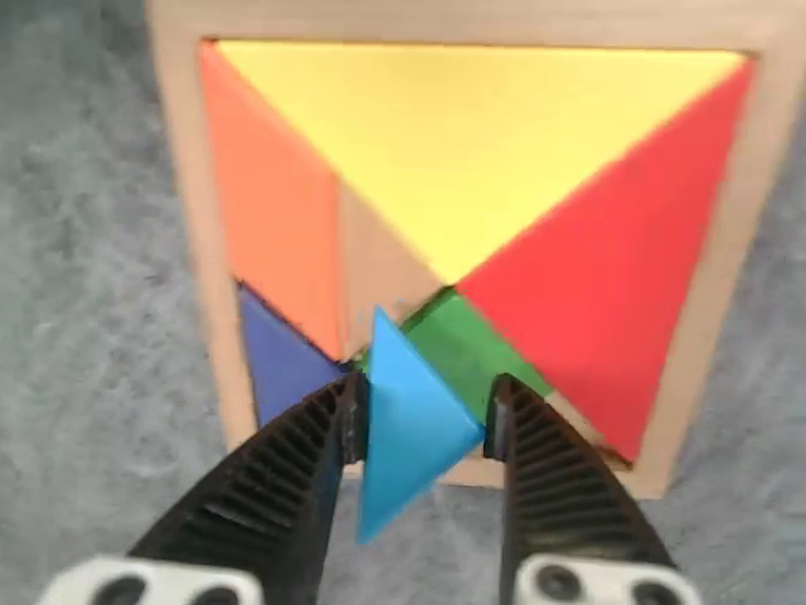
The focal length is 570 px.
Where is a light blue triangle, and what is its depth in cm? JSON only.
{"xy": [423, 429], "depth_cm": 12.5}
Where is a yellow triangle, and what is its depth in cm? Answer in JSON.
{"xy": [462, 141], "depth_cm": 11.7}
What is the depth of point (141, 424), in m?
0.175
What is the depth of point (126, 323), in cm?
15.8
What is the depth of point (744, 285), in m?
0.140
